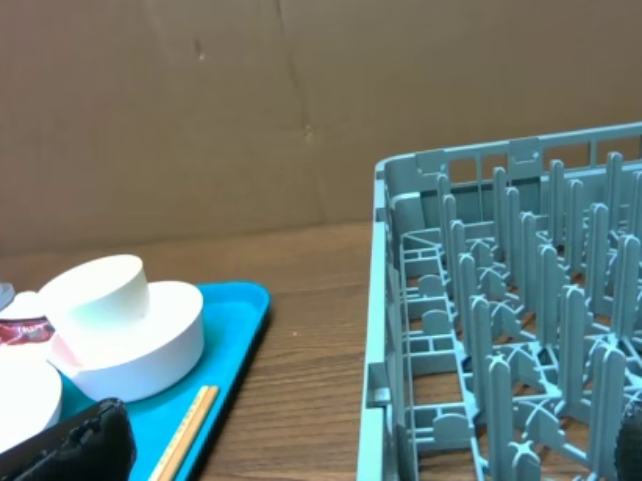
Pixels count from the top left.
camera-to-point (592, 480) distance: 24.8 centimeters
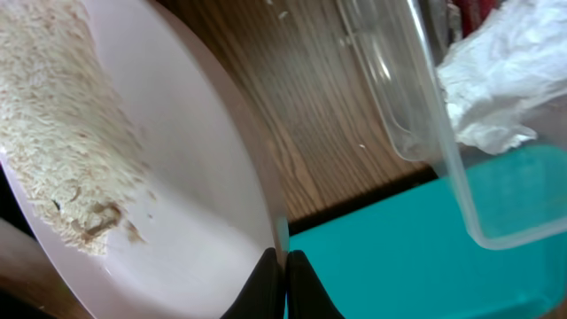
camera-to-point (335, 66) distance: 20.7 centimeters
